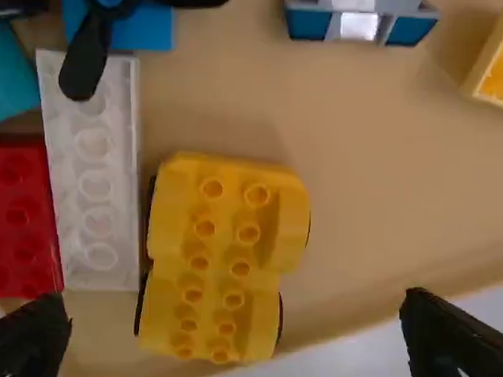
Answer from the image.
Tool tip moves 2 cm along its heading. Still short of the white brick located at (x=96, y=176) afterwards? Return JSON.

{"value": true}

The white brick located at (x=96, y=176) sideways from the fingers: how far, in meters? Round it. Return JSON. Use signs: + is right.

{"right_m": -0.05}

